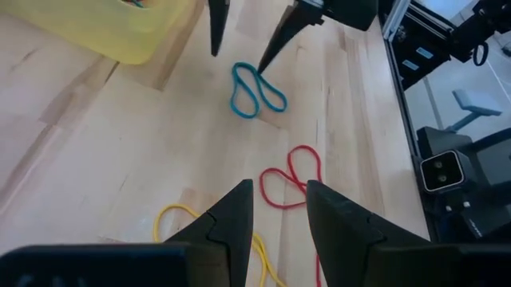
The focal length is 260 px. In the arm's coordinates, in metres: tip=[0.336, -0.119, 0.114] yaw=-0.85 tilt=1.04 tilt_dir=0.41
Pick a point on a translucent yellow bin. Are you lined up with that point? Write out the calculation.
Translucent yellow bin: pixel (120, 29)
Where the gripper would land if lowered straight down: (204, 246)
Gap right in the image ≈ -0.099 m
Gap up in the image ≈ 0.137 m
Image right, in the arm's axes = (cos(yaw), sin(yaw)) = (cos(-0.85), sin(-0.85)) = (0.660, -0.751)
Image up, in the arm's axes = (-sin(yaw), cos(yaw)) = (0.751, 0.660)
Move = gap right × image right + gap up × image up = -0.099 × (0.660, -0.751) + 0.137 × (0.751, 0.660) = (0.038, 0.165) m
New position = tip + move = (0.336, -0.119) + (0.038, 0.165) = (0.374, 0.046) m
Distance to move = √(0.038² + 0.165²) = 0.169 m
Lined up (within 0.02 m)? 0.169 ≥ 0.02, so no
